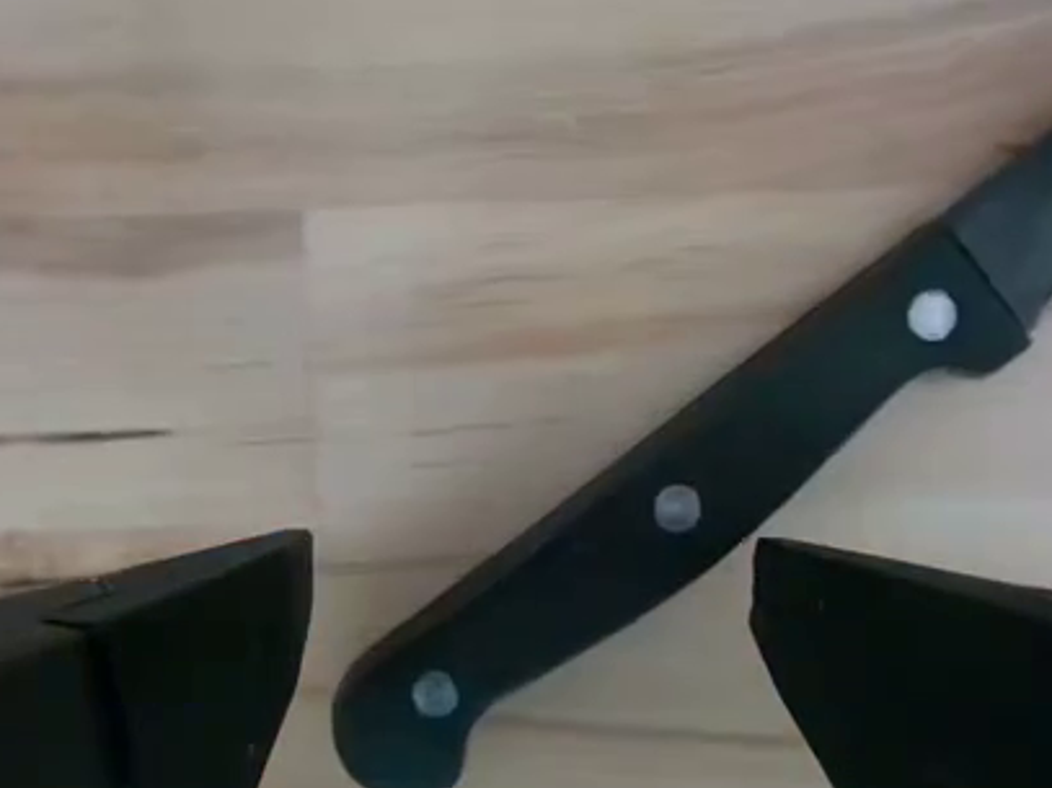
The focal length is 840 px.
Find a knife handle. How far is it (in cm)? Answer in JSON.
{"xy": [644, 528], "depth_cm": 10.8}
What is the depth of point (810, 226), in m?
0.11
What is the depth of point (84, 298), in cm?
11.9
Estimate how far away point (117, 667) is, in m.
0.06
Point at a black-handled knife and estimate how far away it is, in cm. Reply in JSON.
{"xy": [936, 308], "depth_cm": 10.6}
